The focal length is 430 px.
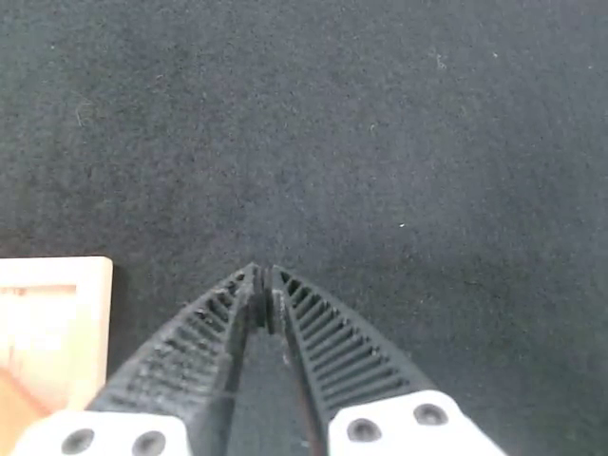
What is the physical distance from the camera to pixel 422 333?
6.63 inches

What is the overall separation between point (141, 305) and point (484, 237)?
0.465 ft

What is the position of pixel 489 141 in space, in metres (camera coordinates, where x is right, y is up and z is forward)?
(0.085, 0.036, 0.193)

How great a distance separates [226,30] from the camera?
0.204 m

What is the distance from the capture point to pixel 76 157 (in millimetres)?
184

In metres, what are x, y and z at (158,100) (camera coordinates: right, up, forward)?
(-0.062, 0.054, 0.192)

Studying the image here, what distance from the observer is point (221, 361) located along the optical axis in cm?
9.3

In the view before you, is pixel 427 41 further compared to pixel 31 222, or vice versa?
pixel 427 41

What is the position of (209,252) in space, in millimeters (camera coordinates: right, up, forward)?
(-36, -13, 174)

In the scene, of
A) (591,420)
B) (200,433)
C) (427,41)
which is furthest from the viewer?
(427,41)

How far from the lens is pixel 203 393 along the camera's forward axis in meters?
0.084

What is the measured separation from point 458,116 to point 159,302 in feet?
0.498

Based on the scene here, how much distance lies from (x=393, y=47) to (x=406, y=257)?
0.101 meters

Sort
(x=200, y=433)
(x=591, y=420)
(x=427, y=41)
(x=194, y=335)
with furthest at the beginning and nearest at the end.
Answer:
1. (x=427, y=41)
2. (x=591, y=420)
3. (x=194, y=335)
4. (x=200, y=433)

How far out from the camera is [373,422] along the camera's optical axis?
0.077 meters

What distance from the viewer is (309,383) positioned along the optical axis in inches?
3.53

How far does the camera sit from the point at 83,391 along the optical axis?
0.510 ft

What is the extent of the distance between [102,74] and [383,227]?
0.142 m

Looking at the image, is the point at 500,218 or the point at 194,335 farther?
the point at 500,218

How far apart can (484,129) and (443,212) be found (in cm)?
4.5

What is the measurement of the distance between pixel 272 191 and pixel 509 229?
101 mm

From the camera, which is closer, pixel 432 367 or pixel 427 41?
pixel 432 367

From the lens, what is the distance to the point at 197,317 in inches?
4.19
